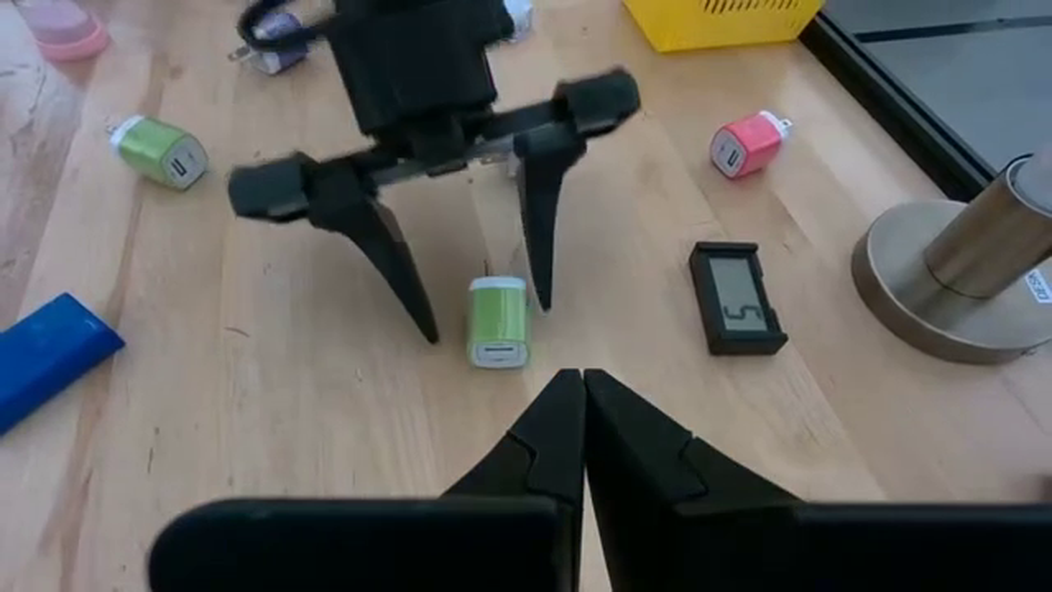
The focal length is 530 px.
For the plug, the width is 27 mm.
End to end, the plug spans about 43 mm.
